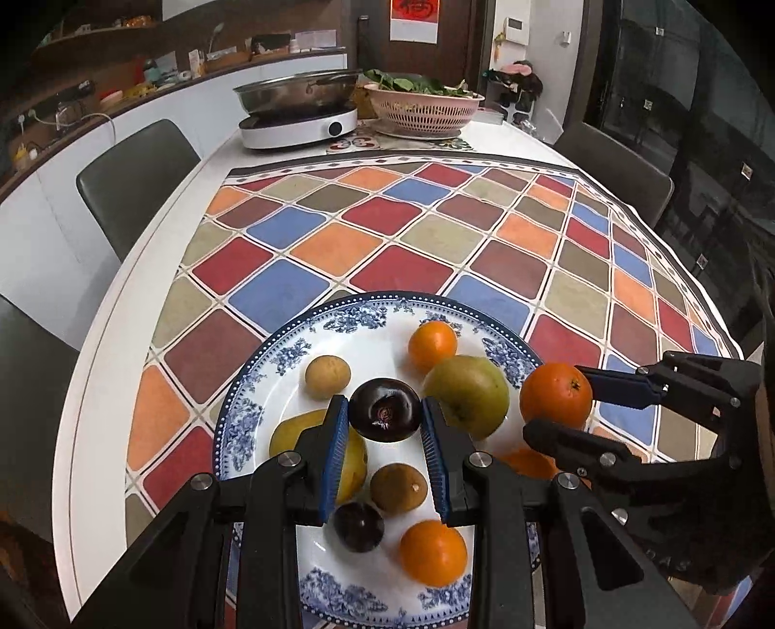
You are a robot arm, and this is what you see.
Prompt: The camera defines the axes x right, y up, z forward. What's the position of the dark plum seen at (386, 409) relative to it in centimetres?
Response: 0.1, -3.0, 11.0

